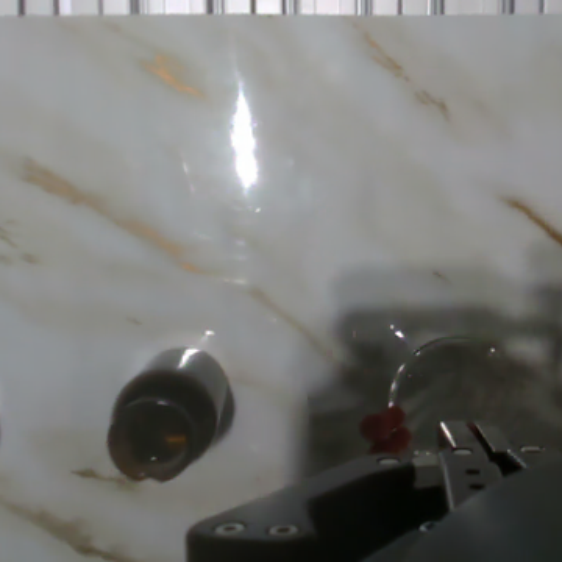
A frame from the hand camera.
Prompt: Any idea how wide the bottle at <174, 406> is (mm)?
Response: ~54 millimetres

